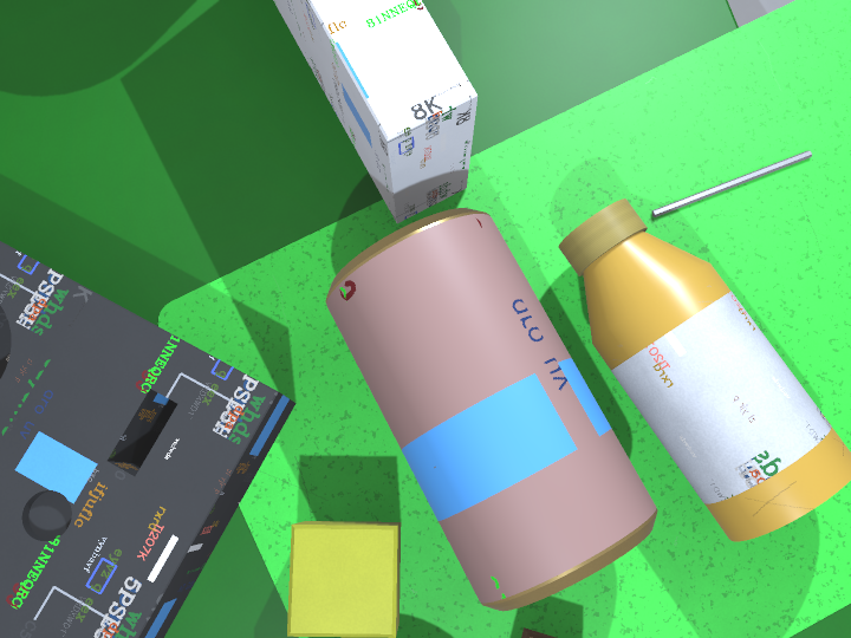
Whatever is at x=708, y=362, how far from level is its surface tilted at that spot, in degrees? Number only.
9

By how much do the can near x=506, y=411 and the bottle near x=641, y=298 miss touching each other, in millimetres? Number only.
13

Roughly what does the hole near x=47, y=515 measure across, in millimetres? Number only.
16

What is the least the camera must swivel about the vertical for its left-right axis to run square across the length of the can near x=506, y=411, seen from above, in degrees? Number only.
27

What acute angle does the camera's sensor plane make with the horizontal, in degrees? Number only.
11

